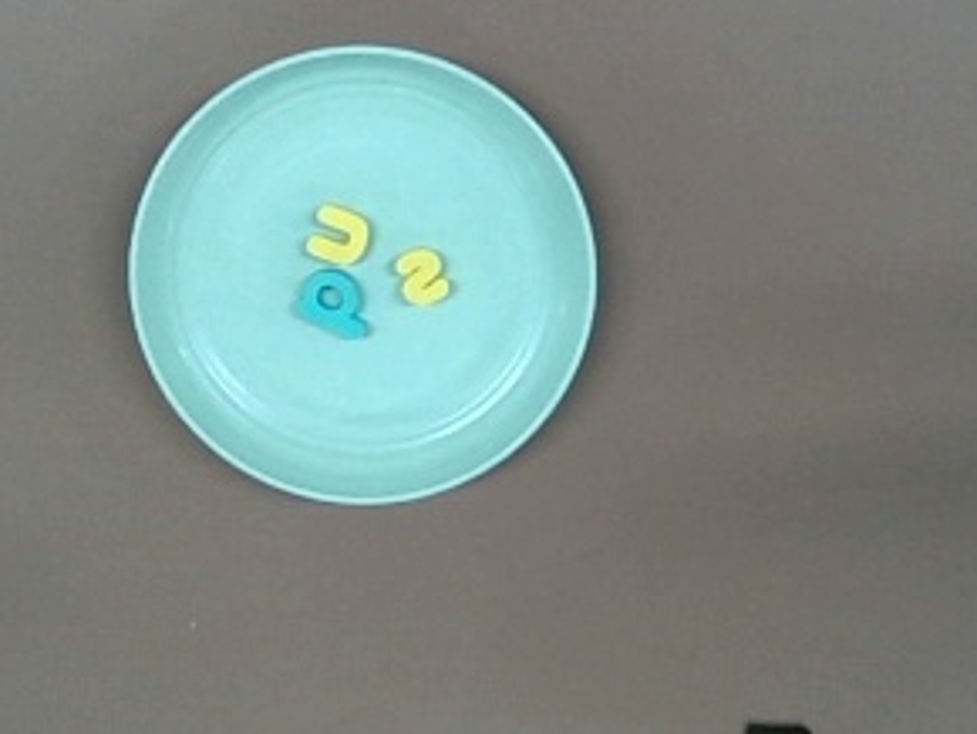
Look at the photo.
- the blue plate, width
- Approximately 19.8 cm.
